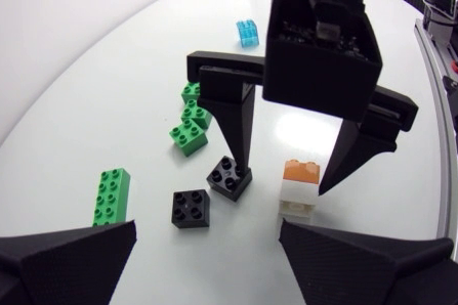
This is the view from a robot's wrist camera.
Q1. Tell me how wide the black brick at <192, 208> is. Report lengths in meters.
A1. 0.034 m, roughly.

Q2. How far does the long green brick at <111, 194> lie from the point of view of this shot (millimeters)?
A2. About 238 mm.

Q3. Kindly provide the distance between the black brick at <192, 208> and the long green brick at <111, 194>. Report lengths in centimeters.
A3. Approximately 9.7 cm.

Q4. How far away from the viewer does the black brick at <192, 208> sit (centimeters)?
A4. The black brick at <192, 208> sits about 20.6 cm away.

